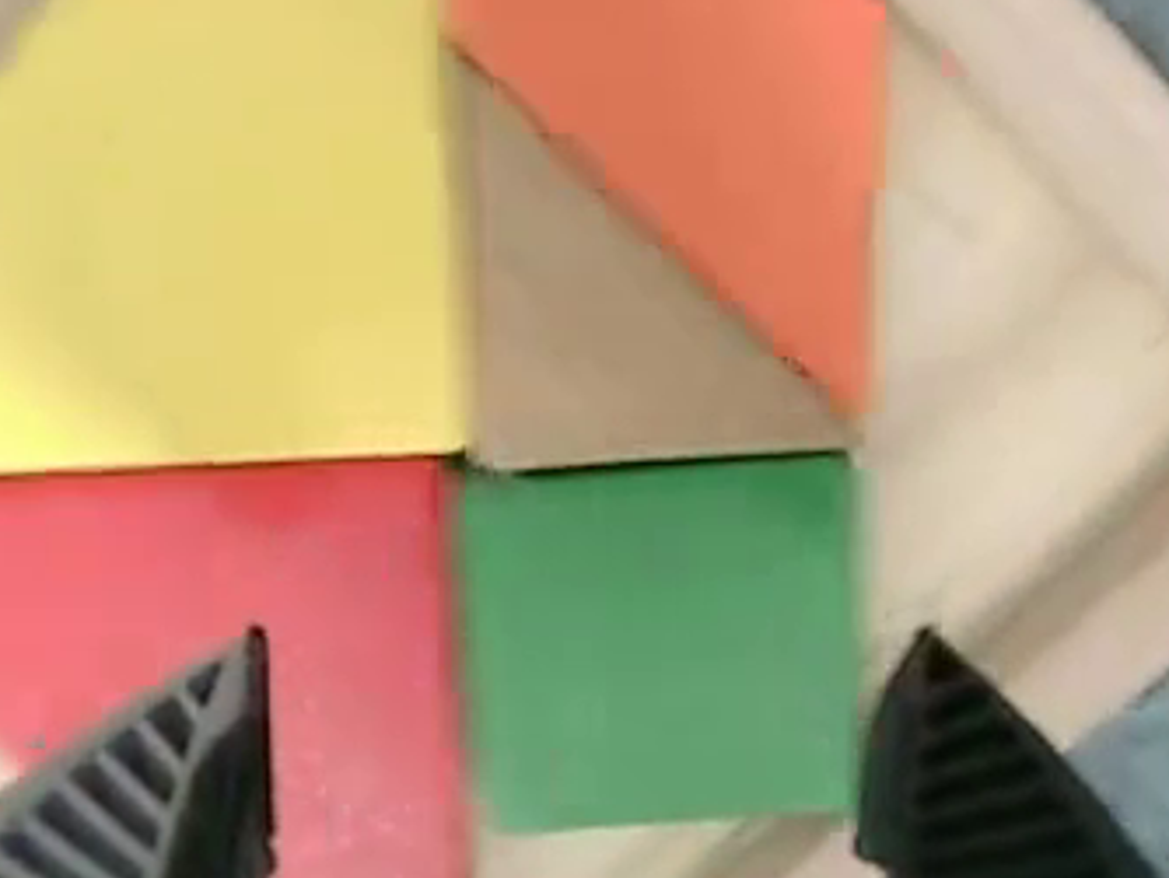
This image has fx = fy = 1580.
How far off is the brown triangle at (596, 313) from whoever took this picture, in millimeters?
approx. 137 millimeters
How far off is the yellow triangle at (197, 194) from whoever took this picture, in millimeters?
approx. 136 millimeters
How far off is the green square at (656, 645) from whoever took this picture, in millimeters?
approx. 148 millimeters
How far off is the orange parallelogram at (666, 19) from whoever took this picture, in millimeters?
approx. 128 millimeters
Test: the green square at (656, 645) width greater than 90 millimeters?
no
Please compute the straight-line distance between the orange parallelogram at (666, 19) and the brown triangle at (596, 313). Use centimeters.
approx. 2.5 centimeters
